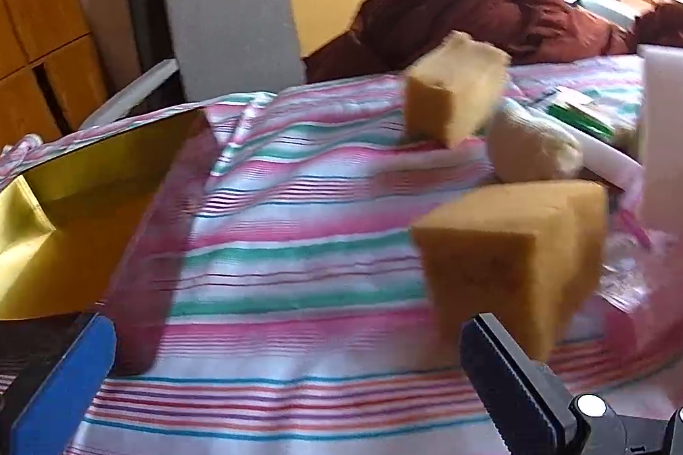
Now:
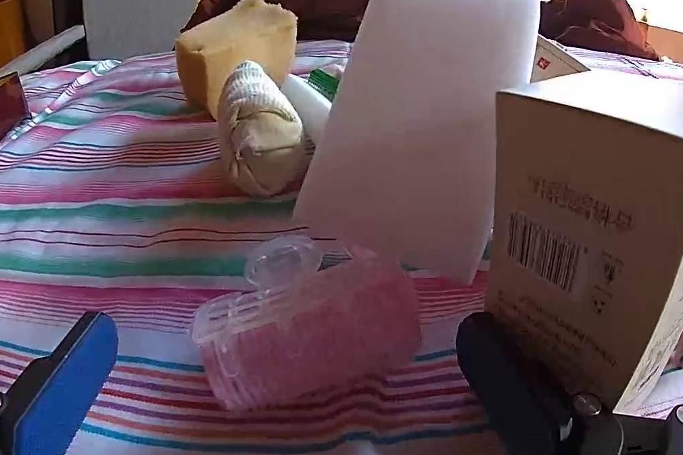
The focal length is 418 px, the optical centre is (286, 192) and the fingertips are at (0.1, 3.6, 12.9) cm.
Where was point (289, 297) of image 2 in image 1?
[655, 268]
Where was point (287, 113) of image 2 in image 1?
[575, 143]
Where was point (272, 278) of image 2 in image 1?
[626, 263]
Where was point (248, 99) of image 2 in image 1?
[550, 133]
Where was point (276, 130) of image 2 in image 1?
[571, 157]
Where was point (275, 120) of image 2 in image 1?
[570, 149]
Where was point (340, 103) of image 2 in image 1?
[651, 147]
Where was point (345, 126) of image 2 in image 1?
[660, 163]
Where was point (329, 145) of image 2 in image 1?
[653, 175]
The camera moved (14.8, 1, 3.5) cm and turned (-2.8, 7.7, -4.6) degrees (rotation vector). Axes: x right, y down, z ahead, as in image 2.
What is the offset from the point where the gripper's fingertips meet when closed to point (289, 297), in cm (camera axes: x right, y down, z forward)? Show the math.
Same point in image 1: (655, 268)
Lens distortion: too large to triangulate
Estimated depth: about 12.2 cm
Right of the camera = (x - centre x) * depth / focal length = (289 - 286) * 12.2 / 418 = 0.1 cm
Down from the camera = (y - centre y) * depth / focal length = (297 - 192) * 12.2 / 418 = 3.1 cm
From the fingertips = (right, down, depth) - fingertips = (0.1, 3.1, 12.2) - (0.1, 3.6, 12.9) = (0.0, -0.5, -0.7) cm
Between the fingers? yes
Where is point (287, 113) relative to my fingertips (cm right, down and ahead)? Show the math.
Same point in image 1: (575, 143)
Lens distortion: too large to triangulate
Estimated depth: about 19.1 cm
Right of the camera = (x - centre x) * depth / focal length = (287 - 286) * 19.1 / 418 = 0.0 cm
Down from the camera = (y - centre y) * depth / focal length = (113 - 192) * 19.1 / 418 = -3.6 cm
From the fingertips = (right, down, depth) - fingertips = (0.0, -3.6, 19.1) - (0.1, 3.6, 12.9) = (-0.1, -7.2, 6.2) cm
Between the fingers? no
